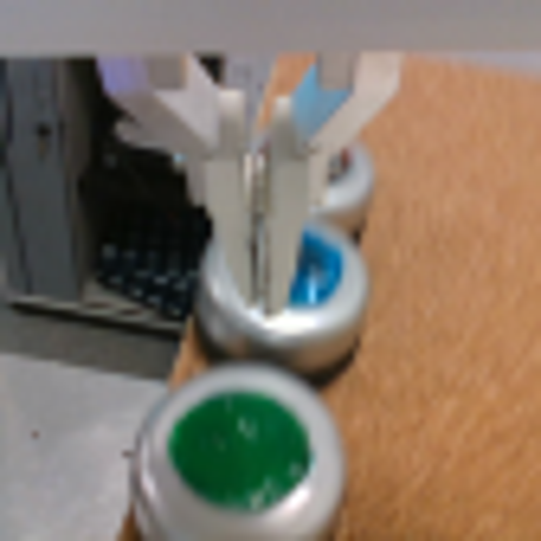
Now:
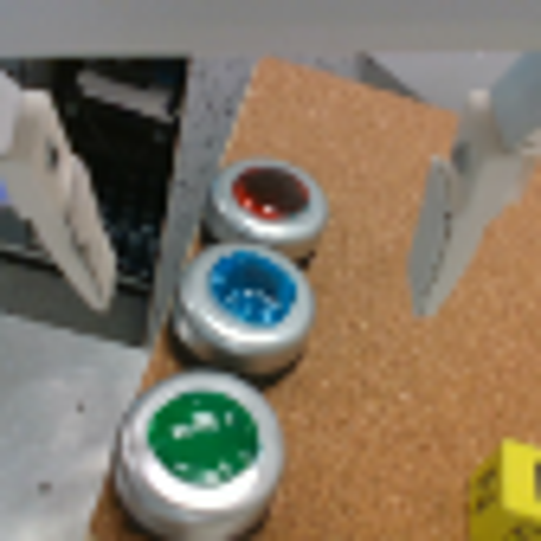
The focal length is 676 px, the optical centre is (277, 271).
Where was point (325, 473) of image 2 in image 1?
[401, 490]
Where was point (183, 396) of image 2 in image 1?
[212, 398]
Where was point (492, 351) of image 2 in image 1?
out of view
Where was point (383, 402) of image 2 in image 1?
[464, 400]
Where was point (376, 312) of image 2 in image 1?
[444, 295]
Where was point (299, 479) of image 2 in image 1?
[369, 499]
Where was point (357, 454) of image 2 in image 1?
[439, 463]
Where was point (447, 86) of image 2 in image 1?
hidden
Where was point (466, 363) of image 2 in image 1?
out of view
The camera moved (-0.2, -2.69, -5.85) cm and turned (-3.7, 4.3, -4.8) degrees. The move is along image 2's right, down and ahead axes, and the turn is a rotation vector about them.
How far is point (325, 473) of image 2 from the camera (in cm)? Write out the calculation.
Same point in image 1: (401, 490)
Lens distortion: small
Corrected for the turn = (401, 490) rotated by (3.7, -4.3, 4.8) degrees = (331, 448)
Parallax in y = 448 − 473 = -25 px
Pixels from centre = 448 − 271 = 177 px
Depth = (focal length × move down − pixels from centre × move ahead) / parallax = (676 × (-2.69) − 177 × (-5.85)) / (-25) = (-1818.44 − (-1035.45)) / (-25) = -782.99 / (-25) = 31.3 cm
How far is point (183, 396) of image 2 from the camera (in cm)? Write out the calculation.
Same point in image 1: (212, 398)
Lens distortion: small
Corrected for the turn = (212, 398) rotated by (3.7, -4.3, 4.8) degrees = (153, 346)
Parallax in y = 346 − 396 = -50 px
Pixels from centre = 346 − 271 = 75 px
Depth = (focal length × move down − pixels from centre × move ahead) / parallax = (676 × (-2.69) − 75 × (-5.85)) / (-50) = (-1818.44 − (-438.75)) / (-50) = -1379.69 / (-50) = 27.6 cm
